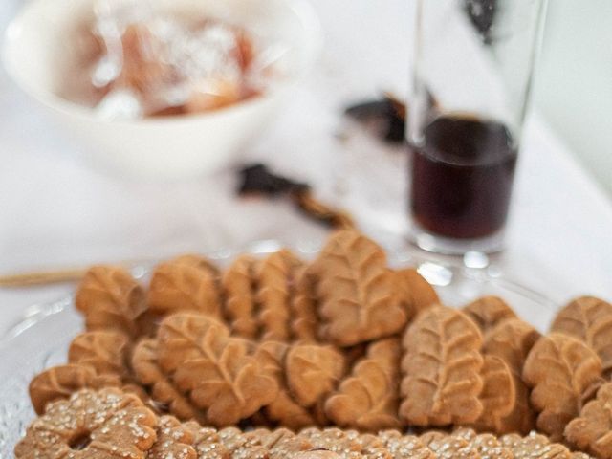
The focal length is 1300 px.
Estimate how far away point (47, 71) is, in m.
0.84
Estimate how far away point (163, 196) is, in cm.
80.6
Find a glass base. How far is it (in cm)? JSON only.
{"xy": [456, 244], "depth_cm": 75.9}
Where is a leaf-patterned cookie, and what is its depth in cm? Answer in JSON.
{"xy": [442, 369], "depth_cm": 59.1}
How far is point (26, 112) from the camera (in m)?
0.88
